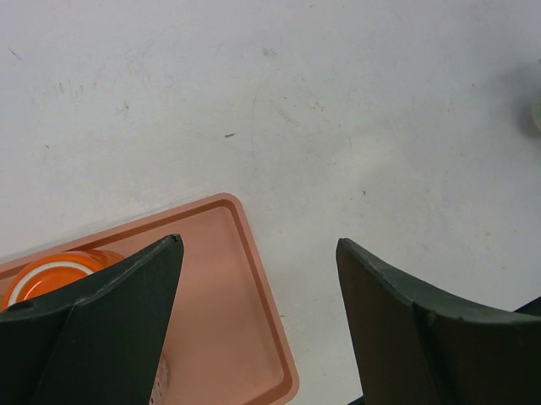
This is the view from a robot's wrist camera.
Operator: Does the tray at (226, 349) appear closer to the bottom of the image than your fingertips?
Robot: Yes.
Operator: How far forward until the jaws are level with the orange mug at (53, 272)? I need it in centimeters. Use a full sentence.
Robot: Looking down the gripper's axis, the fingertips are behind the orange mug at (53, 272) by 3.7cm.
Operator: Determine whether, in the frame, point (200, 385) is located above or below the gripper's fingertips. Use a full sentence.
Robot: Point (200, 385) appears below the gripper's fingertips in the frame.
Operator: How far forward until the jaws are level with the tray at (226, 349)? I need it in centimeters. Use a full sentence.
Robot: Looking down the gripper's axis, the fingertips are behind the tray at (226, 349) by 2.2cm.
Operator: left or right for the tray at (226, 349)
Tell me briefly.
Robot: The tray at (226, 349) is positioned to the gripper's left.
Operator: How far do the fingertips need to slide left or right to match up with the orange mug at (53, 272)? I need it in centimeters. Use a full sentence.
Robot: Relative to the jaws, the side-to-side position of the orange mug at (53, 272) is 16.0cm to the left.
